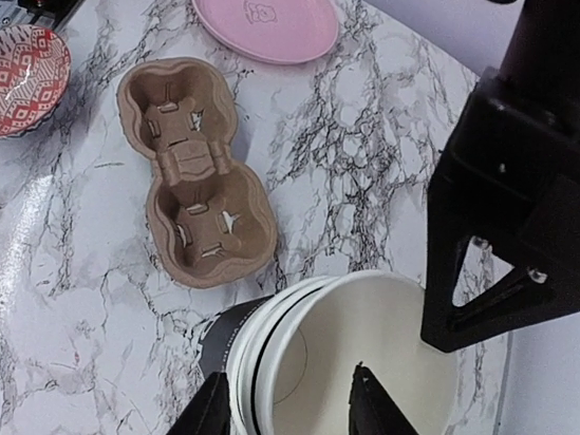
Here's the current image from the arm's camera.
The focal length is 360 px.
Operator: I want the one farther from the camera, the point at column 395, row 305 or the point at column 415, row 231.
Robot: The point at column 415, row 231 is further away.
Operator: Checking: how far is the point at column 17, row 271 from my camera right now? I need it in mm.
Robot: Its depth is about 252 millimeters.
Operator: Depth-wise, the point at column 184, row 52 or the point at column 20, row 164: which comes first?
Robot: The point at column 20, row 164 sits closer.
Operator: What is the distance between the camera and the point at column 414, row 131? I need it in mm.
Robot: 485 millimeters, roughly.
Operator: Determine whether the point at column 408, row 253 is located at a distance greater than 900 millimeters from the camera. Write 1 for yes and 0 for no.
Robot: 0
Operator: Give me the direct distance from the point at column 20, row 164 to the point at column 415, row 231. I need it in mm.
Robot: 446 millimeters
